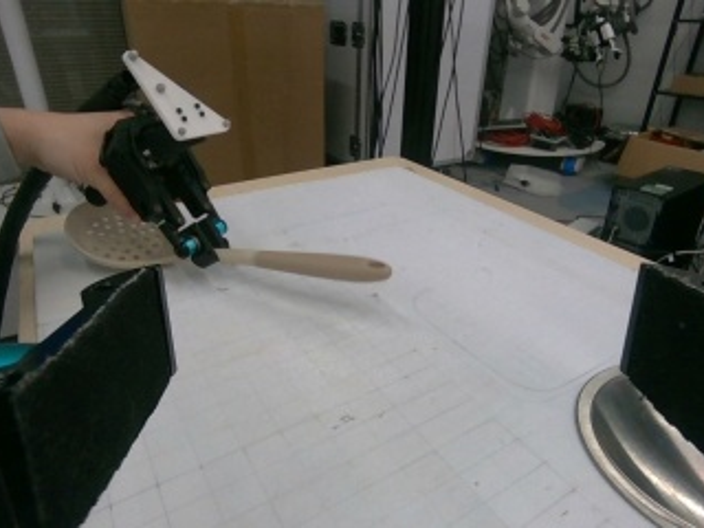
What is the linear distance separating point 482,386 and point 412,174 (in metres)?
0.458

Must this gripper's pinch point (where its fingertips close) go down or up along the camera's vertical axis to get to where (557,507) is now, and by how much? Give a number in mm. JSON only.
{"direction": "down", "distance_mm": 118}

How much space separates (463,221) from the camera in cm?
57.5

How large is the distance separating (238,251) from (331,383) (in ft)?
0.528

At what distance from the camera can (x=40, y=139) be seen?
1.290ft

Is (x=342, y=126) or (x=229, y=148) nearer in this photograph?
(x=229, y=148)

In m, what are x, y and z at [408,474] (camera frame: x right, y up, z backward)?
(0.031, -0.115, -0.261)

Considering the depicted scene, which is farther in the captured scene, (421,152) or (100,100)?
(421,152)

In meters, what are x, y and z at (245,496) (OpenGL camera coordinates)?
(-0.056, -0.121, -0.248)

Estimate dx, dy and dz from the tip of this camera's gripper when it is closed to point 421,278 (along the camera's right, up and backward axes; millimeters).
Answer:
(58, -7, -340)

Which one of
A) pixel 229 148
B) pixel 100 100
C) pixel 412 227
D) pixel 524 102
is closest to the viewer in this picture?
pixel 100 100

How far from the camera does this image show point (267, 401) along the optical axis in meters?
0.308

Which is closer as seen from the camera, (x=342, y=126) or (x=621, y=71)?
(x=342, y=126)

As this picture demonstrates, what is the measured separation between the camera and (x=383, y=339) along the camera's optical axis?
367 millimetres

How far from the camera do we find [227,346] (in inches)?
14.07

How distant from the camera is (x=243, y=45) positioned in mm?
1922

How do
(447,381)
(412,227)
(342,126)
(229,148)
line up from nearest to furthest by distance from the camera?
(447,381)
(412,227)
(229,148)
(342,126)

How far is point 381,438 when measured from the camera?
28.2 centimetres

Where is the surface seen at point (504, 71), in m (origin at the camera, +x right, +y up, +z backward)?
(0.995, 1.253, -3.112)

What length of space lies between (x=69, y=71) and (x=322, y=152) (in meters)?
1.446

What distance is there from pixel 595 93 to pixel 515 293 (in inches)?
136.59

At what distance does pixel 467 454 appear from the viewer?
10.76 inches

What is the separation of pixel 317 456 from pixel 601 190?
2.820m

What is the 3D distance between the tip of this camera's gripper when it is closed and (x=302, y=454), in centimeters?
19.2

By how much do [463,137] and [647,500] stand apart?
2.551 meters

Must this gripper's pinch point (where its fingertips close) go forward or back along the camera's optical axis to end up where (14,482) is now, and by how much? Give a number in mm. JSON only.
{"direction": "back", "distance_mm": 59}

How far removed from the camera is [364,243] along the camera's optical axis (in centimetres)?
51.9
